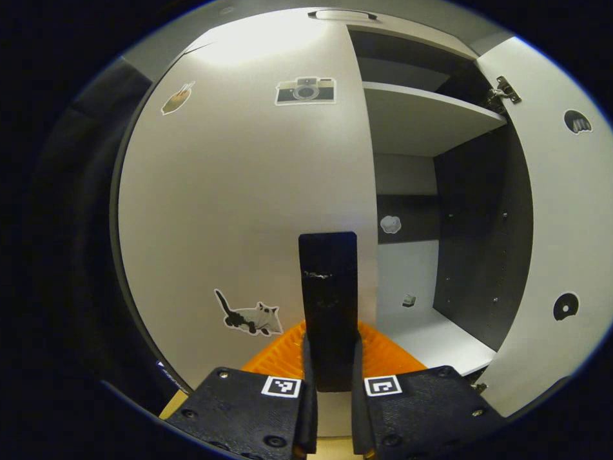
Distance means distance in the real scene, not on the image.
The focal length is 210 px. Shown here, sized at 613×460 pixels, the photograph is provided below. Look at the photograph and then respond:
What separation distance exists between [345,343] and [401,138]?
0.383m

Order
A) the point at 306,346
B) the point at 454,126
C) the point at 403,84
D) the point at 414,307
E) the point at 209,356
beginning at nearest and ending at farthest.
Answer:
the point at 306,346 < the point at 209,356 < the point at 454,126 < the point at 403,84 < the point at 414,307

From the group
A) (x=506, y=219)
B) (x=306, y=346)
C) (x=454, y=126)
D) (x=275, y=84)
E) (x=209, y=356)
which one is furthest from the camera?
(x=454, y=126)

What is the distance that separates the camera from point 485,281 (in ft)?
0.829

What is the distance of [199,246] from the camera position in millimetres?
152

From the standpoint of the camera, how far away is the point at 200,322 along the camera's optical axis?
15.8 cm

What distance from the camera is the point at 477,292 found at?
10.67 inches

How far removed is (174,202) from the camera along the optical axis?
0.152 m

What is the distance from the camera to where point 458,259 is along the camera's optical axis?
1.131 feet

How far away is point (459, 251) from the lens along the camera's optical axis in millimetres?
342

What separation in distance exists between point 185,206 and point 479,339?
502 mm

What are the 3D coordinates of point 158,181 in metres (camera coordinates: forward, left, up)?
(0.152, 0.140, 0.051)

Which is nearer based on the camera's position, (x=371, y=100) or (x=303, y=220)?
(x=303, y=220)

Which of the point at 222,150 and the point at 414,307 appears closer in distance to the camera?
the point at 222,150

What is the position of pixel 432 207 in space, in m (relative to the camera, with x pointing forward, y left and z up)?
(0.426, -0.301, 0.063)

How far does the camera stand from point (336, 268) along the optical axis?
0.106 m

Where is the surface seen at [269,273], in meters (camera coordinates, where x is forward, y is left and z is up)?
(0.150, 0.028, -0.036)

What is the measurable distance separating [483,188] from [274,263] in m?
0.361

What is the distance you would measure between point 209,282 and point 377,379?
0.145 m

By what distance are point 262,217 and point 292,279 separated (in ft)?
0.182

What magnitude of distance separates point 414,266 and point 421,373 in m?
0.443

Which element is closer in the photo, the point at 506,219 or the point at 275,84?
the point at 275,84

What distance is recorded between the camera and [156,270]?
157 mm
